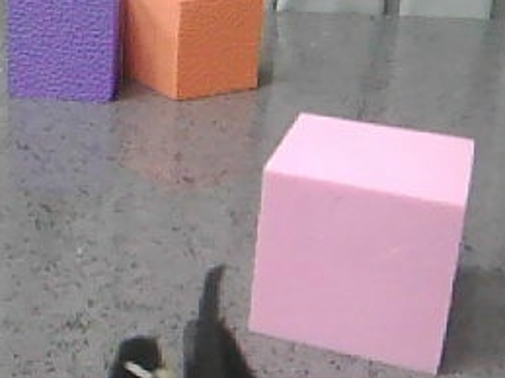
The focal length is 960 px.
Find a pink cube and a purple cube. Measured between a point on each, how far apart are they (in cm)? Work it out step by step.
Pink cube: at (365, 201), depth ≈ 29.5 cm
Purple cube: at (61, 12), depth ≈ 52.6 cm
Difference in the image plane ≈ 14.8 cm
Depth difference = 52.6 - 29.5 = 23.1 cm
Distance = √(difference in the image plane² + depth difference²) = √(14.8² + 23.1²) = 27.4 cm
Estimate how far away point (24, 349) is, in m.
0.31
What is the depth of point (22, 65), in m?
0.54
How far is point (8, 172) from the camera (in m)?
0.44
